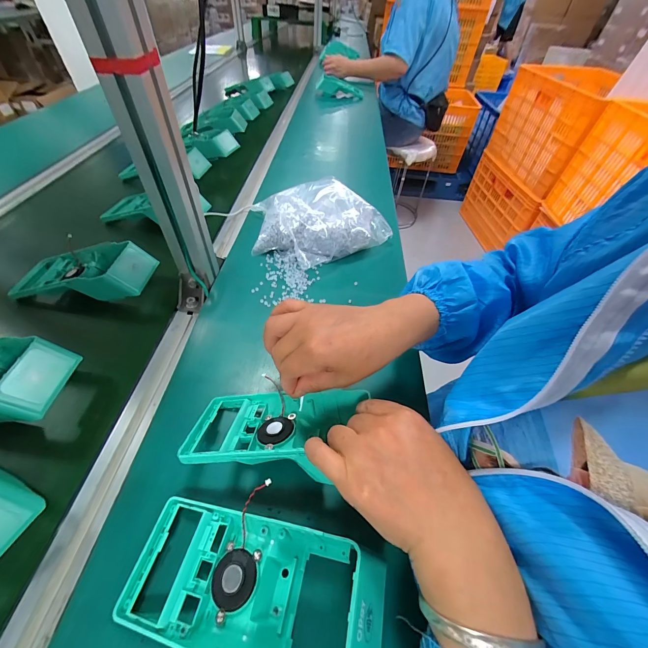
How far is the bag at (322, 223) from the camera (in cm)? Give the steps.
Edge pixels: (251, 253), (378, 211)
Real span ~ 23.6 cm
Apparent span = sqrt((378 - 251)**2 + (253 - 211)**2) = 134 px
Focal length ~ 290 px
Depth = focal length * real span / apparent span = 290 * 23.6 / 134 = 51.1 cm
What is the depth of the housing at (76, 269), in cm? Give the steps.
Edge pixels: (9, 295), (159, 262)
Real span ~ 22.2 cm
Apparent span = sqrt((159 - 9)**2 + (295 - 262)**2) = 154 px
Depth = focal length * real span / apparent span = 290 * 22.2 / 154 = 41.8 cm
